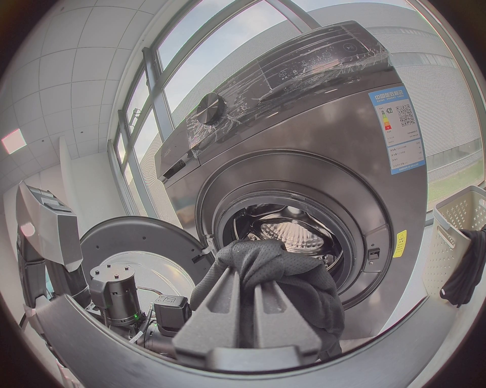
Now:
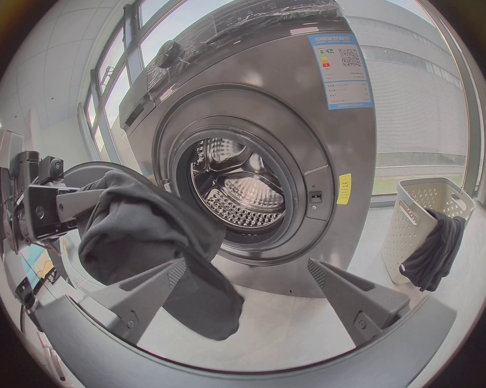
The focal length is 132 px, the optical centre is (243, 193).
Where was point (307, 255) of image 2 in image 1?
[360, 304]
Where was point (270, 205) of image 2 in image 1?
[309, 247]
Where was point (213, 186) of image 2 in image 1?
[249, 232]
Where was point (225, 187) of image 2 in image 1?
[262, 232]
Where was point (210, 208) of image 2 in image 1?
hidden
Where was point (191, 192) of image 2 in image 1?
hidden
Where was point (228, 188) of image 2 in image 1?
[266, 233]
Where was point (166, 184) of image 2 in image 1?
[209, 239]
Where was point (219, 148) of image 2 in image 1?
hidden
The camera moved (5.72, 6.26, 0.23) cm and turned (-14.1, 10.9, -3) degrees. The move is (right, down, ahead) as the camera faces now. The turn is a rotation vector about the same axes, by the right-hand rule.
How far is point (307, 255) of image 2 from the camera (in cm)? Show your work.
In image 1: (360, 304)
Lens distortion: too large to triangulate
Depth by eye ≈ 28.2 cm
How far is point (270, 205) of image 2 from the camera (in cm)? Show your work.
In image 1: (309, 247)
Lens distortion: too large to triangulate
Depth by eye ≈ 60.3 cm
